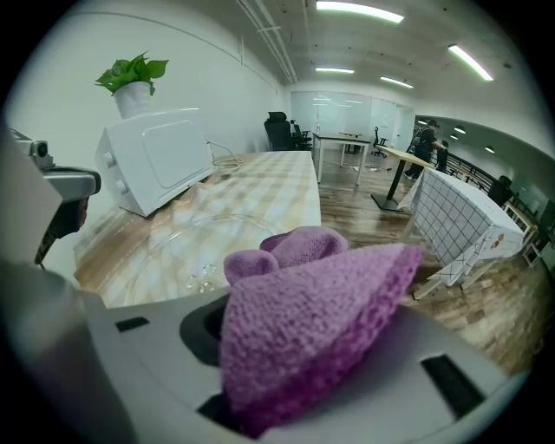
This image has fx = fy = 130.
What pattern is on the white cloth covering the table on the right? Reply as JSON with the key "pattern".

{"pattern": "grid"}

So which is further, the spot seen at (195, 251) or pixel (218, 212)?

That's pixel (218, 212).

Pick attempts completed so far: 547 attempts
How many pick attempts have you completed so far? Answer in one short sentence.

I have completed 547 pick attempts so far.

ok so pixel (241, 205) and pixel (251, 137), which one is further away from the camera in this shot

It's pixel (251, 137).

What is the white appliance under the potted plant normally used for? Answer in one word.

Heating

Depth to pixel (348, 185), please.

203.1 centimeters.

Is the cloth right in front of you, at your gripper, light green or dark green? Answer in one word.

Purple

